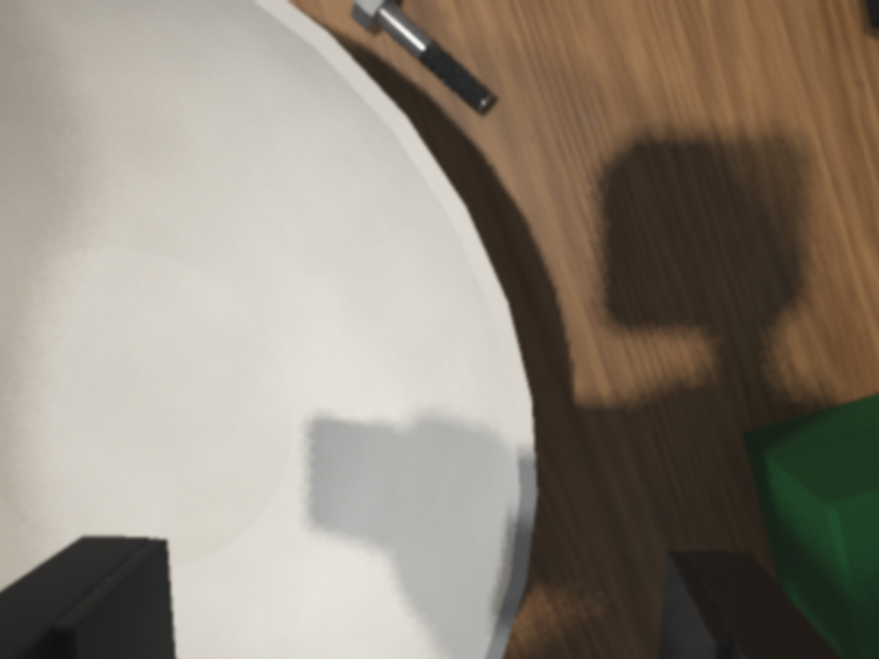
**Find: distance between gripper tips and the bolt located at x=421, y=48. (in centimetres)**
12.1 cm

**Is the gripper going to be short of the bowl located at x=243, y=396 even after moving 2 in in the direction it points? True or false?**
true

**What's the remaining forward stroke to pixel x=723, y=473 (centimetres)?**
8.8 cm

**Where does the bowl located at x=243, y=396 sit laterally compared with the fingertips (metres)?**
0.051 m to the left

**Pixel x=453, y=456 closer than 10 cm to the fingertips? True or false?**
true

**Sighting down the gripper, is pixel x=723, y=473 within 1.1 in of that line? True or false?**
false

